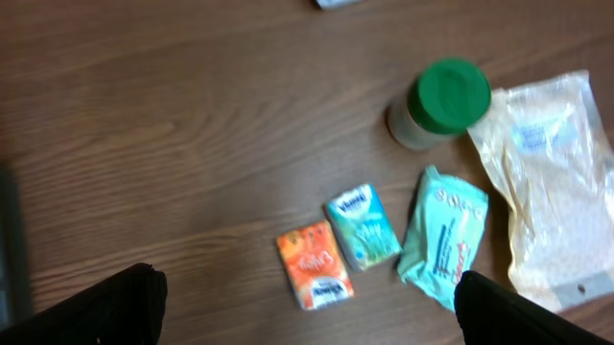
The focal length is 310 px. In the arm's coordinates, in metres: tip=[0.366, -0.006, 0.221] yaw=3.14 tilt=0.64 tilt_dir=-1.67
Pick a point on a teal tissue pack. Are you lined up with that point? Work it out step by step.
Teal tissue pack: at (355, 211)
Going straight down, the gripper lands at: (292, 247)
Error right in the picture ≈ 0.059 m
Error up in the picture ≈ 0.033 m
Picture right, in the arm's axes = (cos(yaw), sin(yaw)) = (cos(3.14), sin(3.14)) = (-1.000, 0.002)
Picture up, in the arm's axes = (-sin(yaw), cos(yaw)) = (-0.002, -1.000)
Move = error right · picture right + error up · picture up = 0.059 · (-1.000, 0.002) + 0.033 · (-0.002, -1.000) = (-0.059, -0.033) m
Target = tip + move = (0.366, -0.006) + (-0.059, -0.033) = (0.307, -0.039) m
Length of the move = √((-0.059)² + (-0.033)²) = 0.068 m
Lined up (within 0.02 m)? 0.068 ≥ 0.02, so no
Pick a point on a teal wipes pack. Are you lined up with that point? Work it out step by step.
Teal wipes pack: at (446, 224)
Going straight down, the gripper lands at: (292, 247)
Error right in the picture ≈ 0.153 m
Error up in the picture ≈ 0.021 m
Picture right, in the arm's axes = (cos(yaw), sin(yaw)) = (cos(3.14), sin(3.14)) = (-1.000, 0.002)
Picture up, in the arm's axes = (-sin(yaw), cos(yaw)) = (-0.002, -1.000)
Move = error right · picture right + error up · picture up = 0.153 · (-1.000, 0.002) + 0.021 · (-0.002, -1.000) = (-0.153, -0.021) m
Target = tip + move = (0.366, -0.006) + (-0.153, -0.021) = (0.213, -0.027) m
Length of the move = √((-0.153)² + (-0.021)²) = 0.154 m
Lined up (within 0.02 m)? 0.154 ≥ 0.02, so no
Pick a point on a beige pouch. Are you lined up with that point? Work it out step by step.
Beige pouch: at (540, 140)
Going straight down, the gripper lands at: (292, 247)
Error right in the picture ≈ 0.256 m
Error up in the picture ≈ 0.107 m
Picture right, in the arm's axes = (cos(yaw), sin(yaw)) = (cos(3.14), sin(3.14)) = (-1.000, 0.002)
Picture up, in the arm's axes = (-sin(yaw), cos(yaw)) = (-0.002, -1.000)
Move = error right · picture right + error up · picture up = 0.256 · (-1.000, 0.002) + 0.107 · (-0.002, -1.000) = (-0.256, -0.106) m
Target = tip + move = (0.366, -0.006) + (-0.256, -0.106) = (0.110, -0.112) m
Length of the move = √((-0.256)² + (-0.106)²) = 0.277 m
Lined up (within 0.02 m)? 0.277 ≥ 0.02, so no
